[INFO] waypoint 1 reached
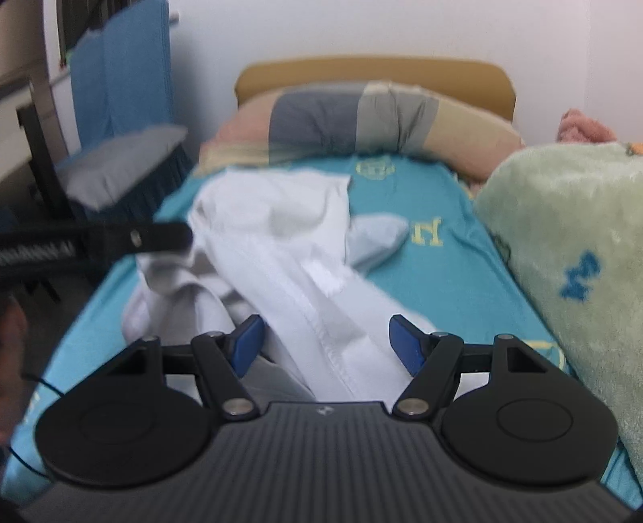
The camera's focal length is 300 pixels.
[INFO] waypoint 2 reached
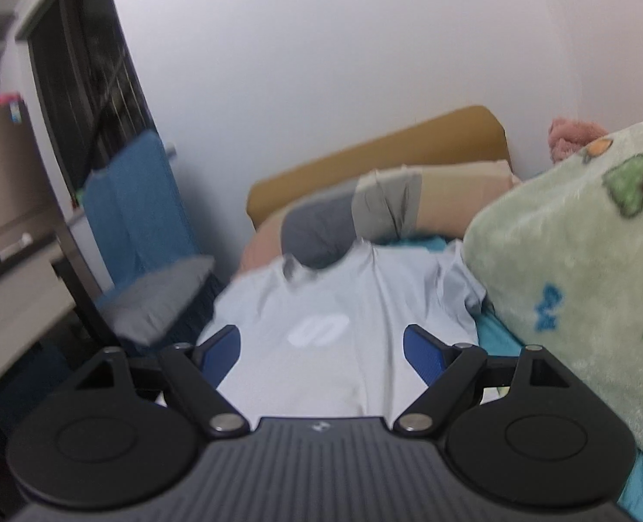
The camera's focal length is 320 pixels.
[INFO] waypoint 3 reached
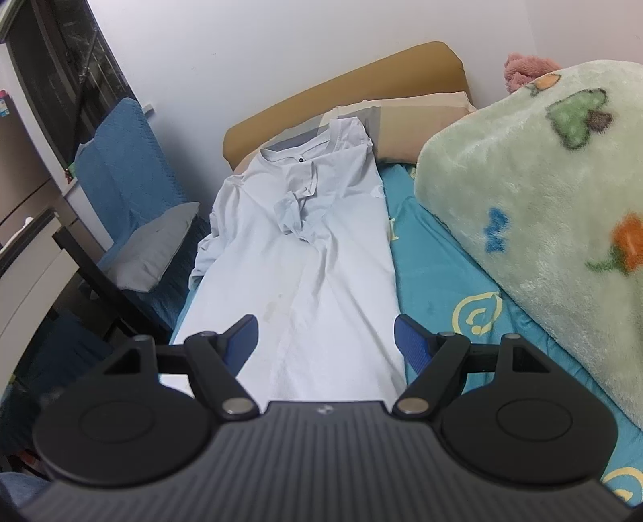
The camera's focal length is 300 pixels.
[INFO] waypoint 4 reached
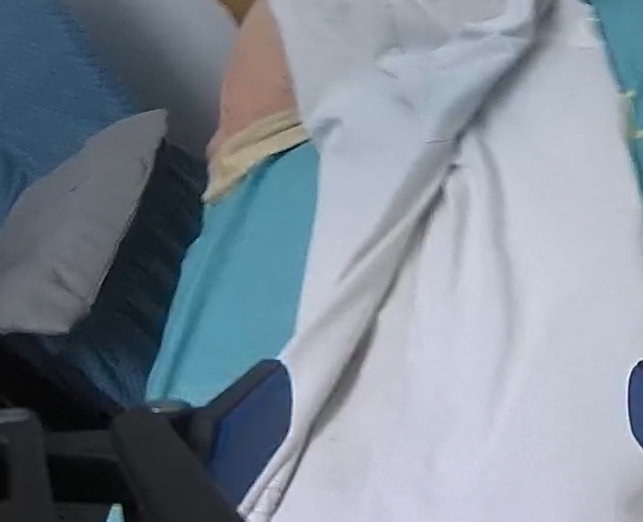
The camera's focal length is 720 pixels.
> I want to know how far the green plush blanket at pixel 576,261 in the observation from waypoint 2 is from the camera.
226 millimetres.
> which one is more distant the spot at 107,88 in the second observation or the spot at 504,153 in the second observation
The spot at 107,88 in the second observation is further.
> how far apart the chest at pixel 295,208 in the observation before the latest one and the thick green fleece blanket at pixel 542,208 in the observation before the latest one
Somewhere around 429 millimetres.
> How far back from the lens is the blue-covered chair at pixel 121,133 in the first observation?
It's 854 millimetres away.
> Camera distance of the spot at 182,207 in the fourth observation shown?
Close to 1134 millimetres.
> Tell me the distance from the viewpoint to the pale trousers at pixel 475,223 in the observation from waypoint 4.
It's roughly 434 millimetres from the lens.
